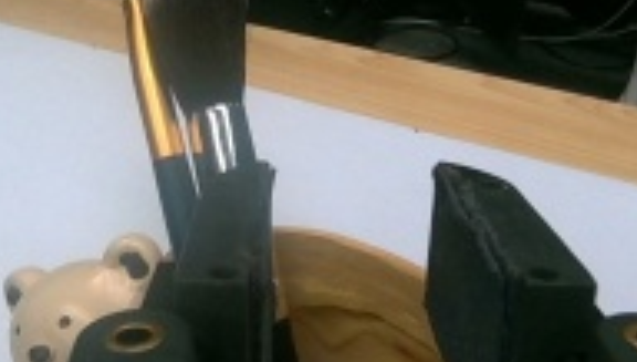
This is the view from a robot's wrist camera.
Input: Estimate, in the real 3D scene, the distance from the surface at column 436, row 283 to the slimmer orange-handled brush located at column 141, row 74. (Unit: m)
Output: 0.080
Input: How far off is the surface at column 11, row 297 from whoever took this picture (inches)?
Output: 5.0
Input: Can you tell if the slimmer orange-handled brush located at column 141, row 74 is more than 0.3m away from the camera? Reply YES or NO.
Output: NO.
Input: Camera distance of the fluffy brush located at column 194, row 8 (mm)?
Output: 146
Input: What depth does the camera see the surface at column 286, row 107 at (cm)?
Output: 35.4
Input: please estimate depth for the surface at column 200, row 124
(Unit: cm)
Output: 14.2
